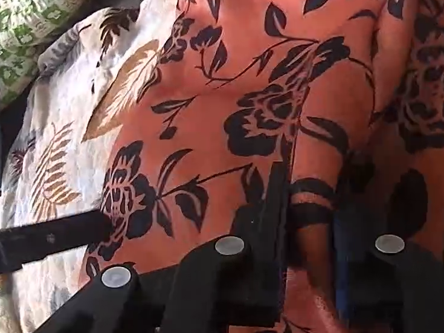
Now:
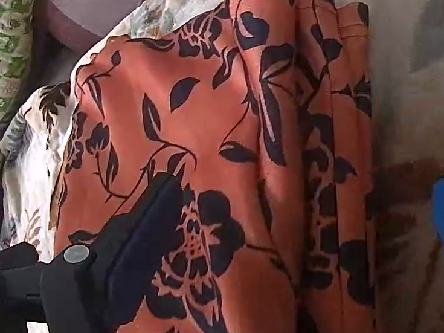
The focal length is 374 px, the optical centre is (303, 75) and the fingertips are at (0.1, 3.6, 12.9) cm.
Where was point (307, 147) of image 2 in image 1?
[435, 44]
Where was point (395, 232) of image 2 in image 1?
out of view
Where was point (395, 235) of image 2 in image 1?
out of view
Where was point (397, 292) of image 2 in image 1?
out of view
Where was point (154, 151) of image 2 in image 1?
[274, 45]
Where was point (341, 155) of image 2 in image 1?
out of view
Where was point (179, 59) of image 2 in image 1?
out of view
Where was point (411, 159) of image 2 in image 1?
out of view
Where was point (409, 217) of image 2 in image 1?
out of view
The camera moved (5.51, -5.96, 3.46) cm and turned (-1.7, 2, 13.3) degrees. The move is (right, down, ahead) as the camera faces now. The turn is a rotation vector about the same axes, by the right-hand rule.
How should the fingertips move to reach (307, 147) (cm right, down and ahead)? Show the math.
Same point in image 1: (435, 44)
Lens distortion: small
With the camera's turn undone = (435, 44) rotated by (1.7, -2, -13.3) degrees = (409, 5)
Disparity in y = 5 - 147 = -142 px
Pixels from centre = 5 - 75 = -70 px
Depth = (focal length * move down - pixels from centre * move ahead) / disparity = (374 * (-5.96) - (-70) * 3.46) / (-142) = (-2229.04 - (-242.2)) / (-142) = -1986.84 / (-142) = 14.0 cm
Right of the camera = (x - centre x) * depth / focal length = (307 - 303) * 14.0 / 374 = 0.1 cm
Down from the camera = (y - centre y) * depth / focal length = (147 - 75) * 14.0 / 374 = 2.7 cm
Offset = (right, down, depth) - fingertips = (0.1, 2.7, 14.0) - (0.1, 3.6, 12.9) = (0.0, -0.9, 1.1) cm
Between the fingers? maybe
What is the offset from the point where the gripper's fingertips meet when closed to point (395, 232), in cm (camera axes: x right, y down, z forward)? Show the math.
Same point in image 1: out of view, so can't triangulate
Depth ~ 15.1 cm
Right of the camera ~ 4.0 cm
Down from the camera ~ 6.9 cm
Offset = (right, down, depth) - fingertips = (4.0, 6.9, 15.1) - (0.1, 3.6, 12.9) = (3.9, 3.3, 2.2) cm
Between the fingers? no
